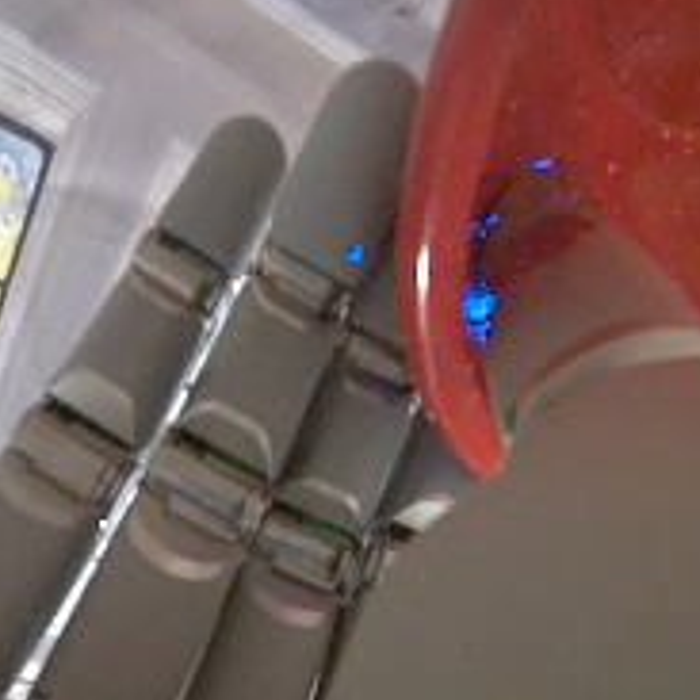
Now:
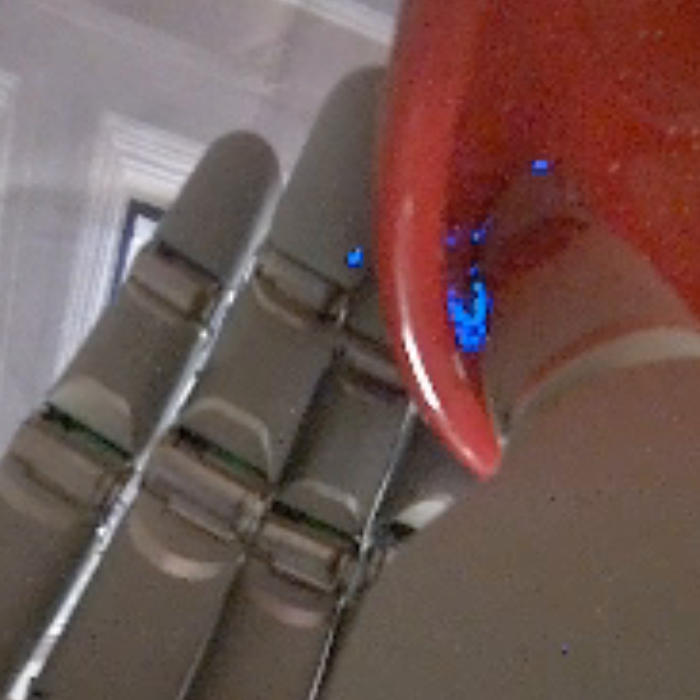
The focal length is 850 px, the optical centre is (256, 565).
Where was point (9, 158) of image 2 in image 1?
[75, 159]
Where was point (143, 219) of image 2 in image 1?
hidden
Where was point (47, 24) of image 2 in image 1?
[137, 46]
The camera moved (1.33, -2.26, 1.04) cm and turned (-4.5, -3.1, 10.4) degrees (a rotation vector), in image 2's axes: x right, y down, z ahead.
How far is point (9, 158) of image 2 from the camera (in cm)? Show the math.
Match in image 1: (75, 159)
Lens distortion: small, but non-square pixels can throw off triangulation
Depth by eye ~ 37.3 cm
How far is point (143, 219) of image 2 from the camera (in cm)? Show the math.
Match in image 1: hidden, so can't triangulate
Depth by eye ~ 38.9 cm
